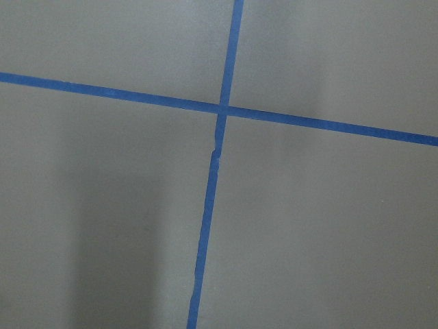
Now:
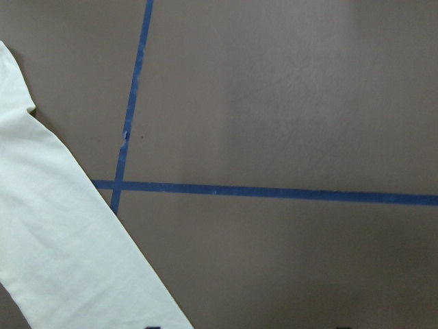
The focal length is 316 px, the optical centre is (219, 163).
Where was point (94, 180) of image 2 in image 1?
out of view
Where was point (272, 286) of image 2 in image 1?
[3, 162]
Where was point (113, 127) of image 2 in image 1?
out of view
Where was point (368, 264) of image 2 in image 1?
[87, 148]
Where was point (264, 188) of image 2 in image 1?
[4, 73]
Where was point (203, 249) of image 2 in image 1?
out of view
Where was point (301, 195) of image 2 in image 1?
[38, 83]
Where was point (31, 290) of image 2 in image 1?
out of view
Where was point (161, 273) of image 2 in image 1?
out of view
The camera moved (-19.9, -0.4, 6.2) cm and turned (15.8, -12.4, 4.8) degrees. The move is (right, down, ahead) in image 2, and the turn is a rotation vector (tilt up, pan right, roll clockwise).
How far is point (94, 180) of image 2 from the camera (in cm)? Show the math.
In image 1: out of view, so can't triangulate
Depth by eye ~ 36.4 cm
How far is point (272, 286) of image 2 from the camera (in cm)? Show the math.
In image 1: (3, 162)
Lens distortion: small
Corrected for the turn = (3, 162) rotated by (-15.8, 12.4, -4.8) degrees = (89, 261)
Parallax in x = 89 - 272 = -183 px
Pixels from centre = 89 - 219 = -130 px
Depth = (focal length * move right - pixels from centre * move ahead) / parallax = (316 * (-19.9) - (-130) * 6.2) / (-183) = (-6288.4 - (-806)) / (-183) = -5482.4 / (-183) = 30.0 cm
